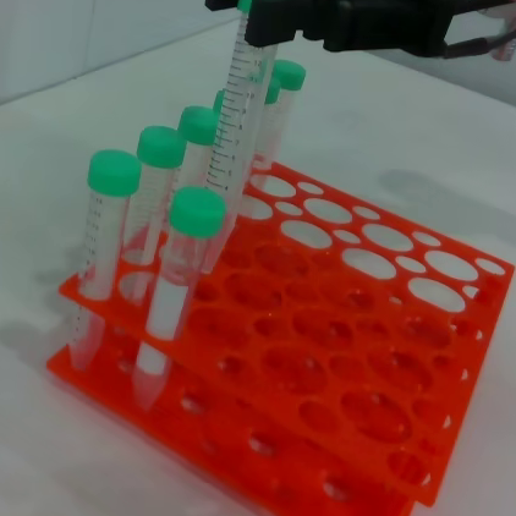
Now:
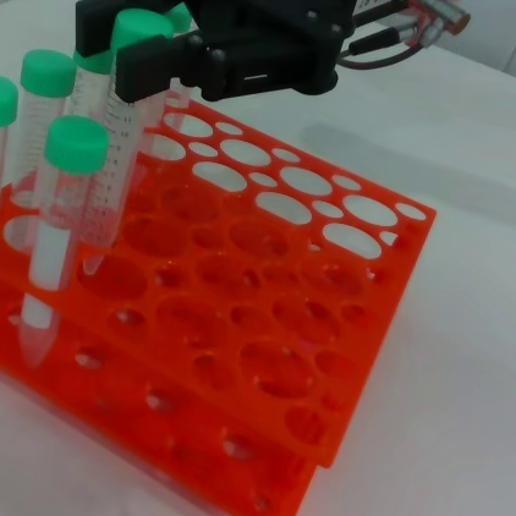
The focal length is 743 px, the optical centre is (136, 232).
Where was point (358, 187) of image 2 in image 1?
[438, 243]
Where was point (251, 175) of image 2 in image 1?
[335, 232]
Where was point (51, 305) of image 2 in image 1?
[166, 353]
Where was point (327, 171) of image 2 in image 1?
[407, 228]
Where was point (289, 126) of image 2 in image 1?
[364, 183]
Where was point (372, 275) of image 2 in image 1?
[454, 327]
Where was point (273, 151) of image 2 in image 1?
[354, 208]
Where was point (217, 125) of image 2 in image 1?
[299, 185]
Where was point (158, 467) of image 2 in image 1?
[263, 506]
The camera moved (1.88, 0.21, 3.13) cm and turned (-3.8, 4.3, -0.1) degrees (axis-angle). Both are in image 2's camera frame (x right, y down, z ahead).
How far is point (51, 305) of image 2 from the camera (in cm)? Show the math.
In image 1: (166, 353)
Lens distortion: small
Corrected for the turn = (166, 353) rotated by (3.8, -4.3, 0.1) degrees = (110, 303)
Shift in x = 110 − 51 = 59 px
Pixels from centre = 110 − 136 = -26 px
Depth = (focal length × move right − pixels from centre × move ahead) ÷ shift = (743 × 1.88 − (-26) × 3.13) ÷ 59 = (1396.84 − (-81.38)) ÷ 59 = 1478.22 ÷ 59 = 25.1 cm
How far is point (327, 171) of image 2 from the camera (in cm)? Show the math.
In image 1: (407, 228)
Lens distortion: small
Corrected for the turn = (407, 228) rotated by (3.8, -4.3, 0.1) degrees = (346, 180)
Shift in x = 346 − 327 = 19 px
Pixels from centre = 346 − 136 = 210 px
Depth = (focal length × move right − pixels from centre × move ahead) ÷ shift = (743 × 1.88 − 210 × 3.13) ÷ 19 = (1396.84 − 657.3) ÷ 19 = 739.54 ÷ 19 = 38.9 cm
